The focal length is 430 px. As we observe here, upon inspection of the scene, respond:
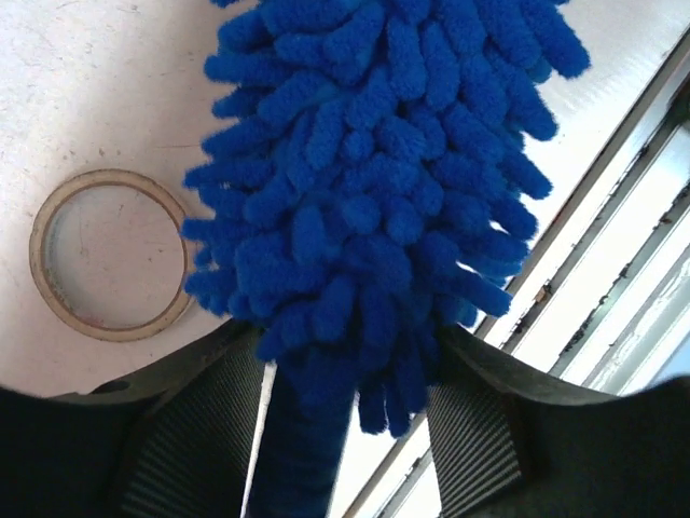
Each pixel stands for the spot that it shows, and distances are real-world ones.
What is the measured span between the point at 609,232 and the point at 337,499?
0.693 feet

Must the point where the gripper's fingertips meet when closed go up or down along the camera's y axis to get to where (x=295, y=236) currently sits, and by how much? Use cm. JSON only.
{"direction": "up", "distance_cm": 2.3}

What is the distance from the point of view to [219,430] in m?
0.091

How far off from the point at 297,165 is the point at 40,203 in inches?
7.97

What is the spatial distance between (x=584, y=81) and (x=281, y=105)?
7.15 inches

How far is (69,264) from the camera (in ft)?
0.762

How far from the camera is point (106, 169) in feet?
0.716

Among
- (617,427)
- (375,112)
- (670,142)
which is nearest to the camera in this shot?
(617,427)

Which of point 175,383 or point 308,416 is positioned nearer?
point 175,383

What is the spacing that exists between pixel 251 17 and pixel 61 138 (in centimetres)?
17.8

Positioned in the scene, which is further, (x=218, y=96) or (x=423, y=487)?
(x=423, y=487)

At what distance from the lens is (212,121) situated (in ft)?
0.720

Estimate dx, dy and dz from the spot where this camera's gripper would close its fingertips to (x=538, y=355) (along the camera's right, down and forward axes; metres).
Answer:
(0.107, 0.035, 0.080)

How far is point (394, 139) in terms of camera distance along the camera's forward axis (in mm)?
98

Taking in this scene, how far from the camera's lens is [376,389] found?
4.24 inches

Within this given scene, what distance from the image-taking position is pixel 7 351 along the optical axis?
24.1 cm

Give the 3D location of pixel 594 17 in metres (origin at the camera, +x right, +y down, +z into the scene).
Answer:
(0.123, -0.118, 0.206)

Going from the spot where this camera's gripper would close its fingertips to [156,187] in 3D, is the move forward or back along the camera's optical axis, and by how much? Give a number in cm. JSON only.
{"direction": "forward", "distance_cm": 6.9}

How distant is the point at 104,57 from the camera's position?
217 millimetres

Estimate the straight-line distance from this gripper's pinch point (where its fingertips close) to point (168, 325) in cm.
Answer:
12.4

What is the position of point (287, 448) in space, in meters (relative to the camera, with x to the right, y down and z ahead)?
(-0.016, 0.053, 0.119)

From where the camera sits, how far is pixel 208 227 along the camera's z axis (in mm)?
109

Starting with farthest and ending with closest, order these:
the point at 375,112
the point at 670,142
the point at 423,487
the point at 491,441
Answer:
the point at 423,487, the point at 670,142, the point at 375,112, the point at 491,441

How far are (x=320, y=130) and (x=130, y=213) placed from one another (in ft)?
0.556

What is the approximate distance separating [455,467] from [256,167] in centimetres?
8.6

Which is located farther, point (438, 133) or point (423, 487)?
point (423, 487)

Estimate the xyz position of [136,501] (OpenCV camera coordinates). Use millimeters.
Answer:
(-31, 36, 61)
